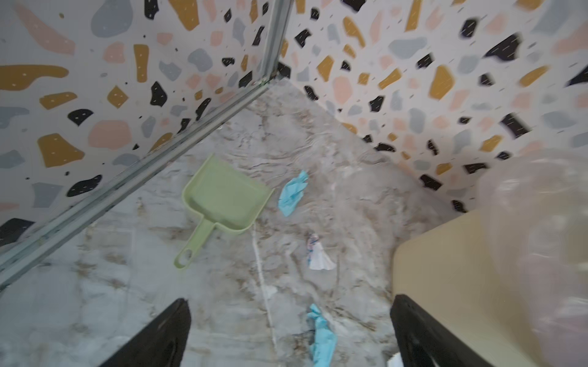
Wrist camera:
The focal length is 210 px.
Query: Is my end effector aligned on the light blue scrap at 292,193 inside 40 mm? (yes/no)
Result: no
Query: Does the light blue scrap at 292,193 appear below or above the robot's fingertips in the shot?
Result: above
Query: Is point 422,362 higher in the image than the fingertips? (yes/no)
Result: no
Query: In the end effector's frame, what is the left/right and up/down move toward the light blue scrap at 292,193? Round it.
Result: right by 1 cm, then down by 9 cm
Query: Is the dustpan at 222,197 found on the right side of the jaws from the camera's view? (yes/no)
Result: no
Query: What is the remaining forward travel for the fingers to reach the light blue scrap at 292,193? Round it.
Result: 29 cm
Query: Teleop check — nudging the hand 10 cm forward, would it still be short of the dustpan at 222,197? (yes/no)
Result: yes
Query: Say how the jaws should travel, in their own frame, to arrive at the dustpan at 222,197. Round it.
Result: left by 11 cm, then down by 8 cm, then forward by 26 cm
